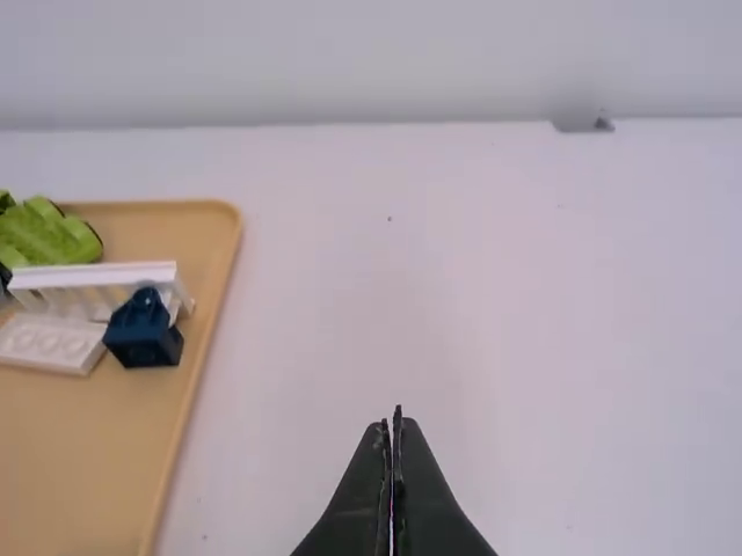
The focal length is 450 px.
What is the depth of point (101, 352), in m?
0.273
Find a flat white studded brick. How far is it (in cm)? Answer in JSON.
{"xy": [48, 343], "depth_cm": 26.8}
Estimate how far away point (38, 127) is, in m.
0.512
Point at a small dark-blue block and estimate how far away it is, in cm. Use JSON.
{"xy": [144, 331], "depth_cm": 25.0}
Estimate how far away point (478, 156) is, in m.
0.455
